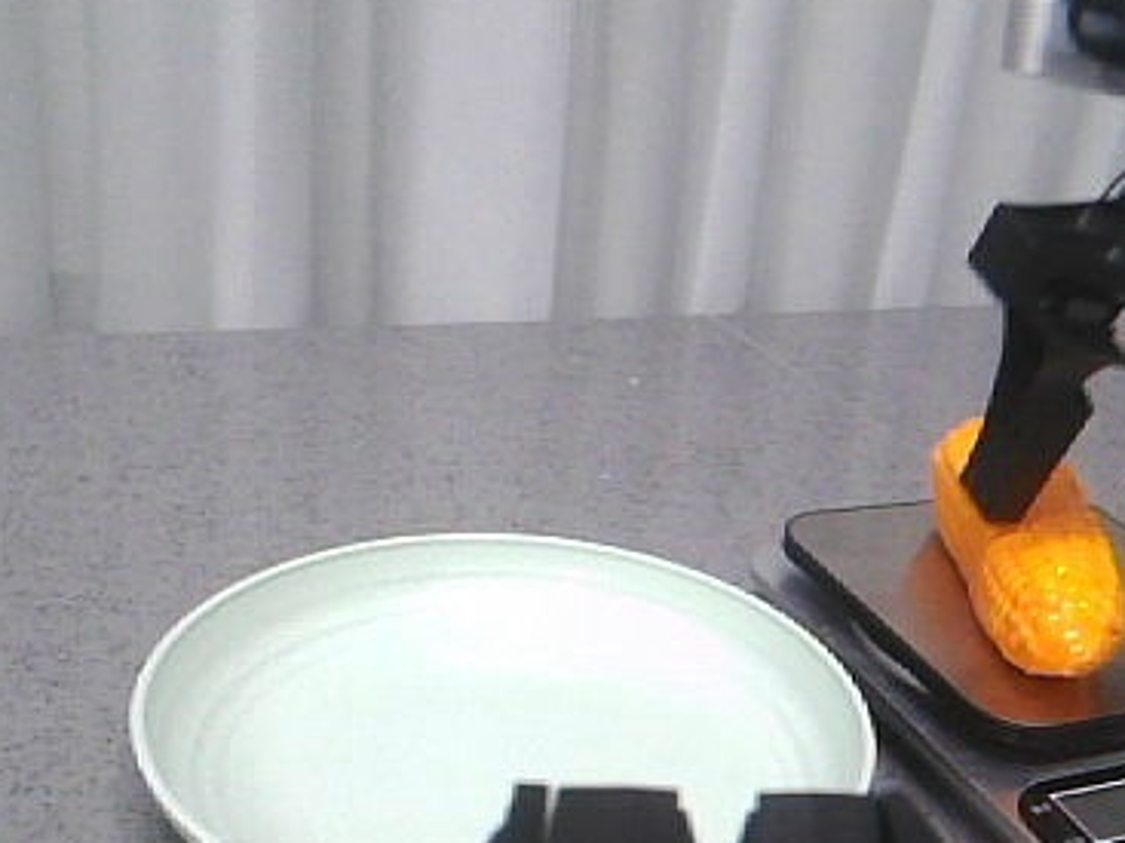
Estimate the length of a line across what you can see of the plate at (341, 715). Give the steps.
True span ~ 19.2 cm
Opposite edges: (144, 777), (857, 694)
Span in the image = sqrt((857 - 144)**2 + (777 - 694)**2) = 718 px
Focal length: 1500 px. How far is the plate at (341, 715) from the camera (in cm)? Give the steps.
Distance from the camera = focal length * true span / span in the image = 1500 * 19.2 / 718 = 40.1 cm
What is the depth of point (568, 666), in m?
0.47
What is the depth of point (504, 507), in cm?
59.5
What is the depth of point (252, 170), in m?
0.70
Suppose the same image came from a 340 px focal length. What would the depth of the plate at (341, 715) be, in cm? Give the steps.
Distance from the camera = focal length * true span / span in the image = 340 * 19.2 / 718 = 9.1 cm
